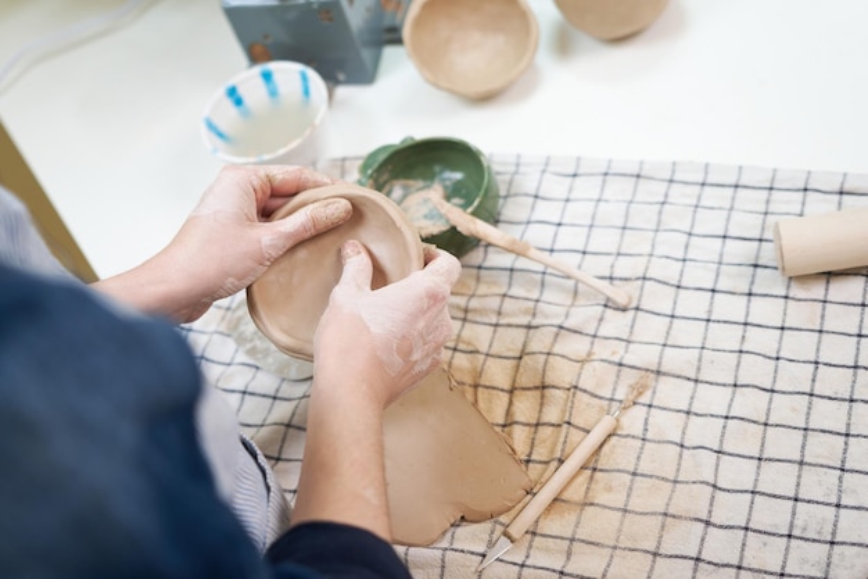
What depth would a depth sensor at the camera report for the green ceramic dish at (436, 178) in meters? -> 1.26
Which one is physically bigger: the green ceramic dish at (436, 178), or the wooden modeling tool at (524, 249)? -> wooden modeling tool
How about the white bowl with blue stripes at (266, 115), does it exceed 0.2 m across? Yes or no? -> No.
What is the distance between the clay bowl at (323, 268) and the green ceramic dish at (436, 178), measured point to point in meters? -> 0.25
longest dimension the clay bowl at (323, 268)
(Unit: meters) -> 0.14
